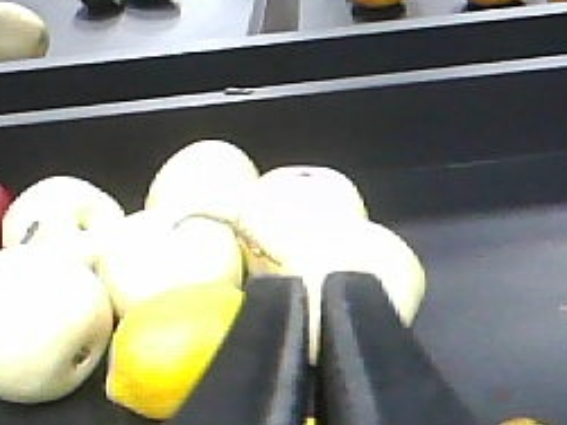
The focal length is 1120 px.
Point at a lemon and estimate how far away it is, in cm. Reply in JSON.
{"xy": [166, 342], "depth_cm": 56.0}
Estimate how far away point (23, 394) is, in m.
0.589
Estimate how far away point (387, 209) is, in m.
0.782
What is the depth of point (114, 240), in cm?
64.5
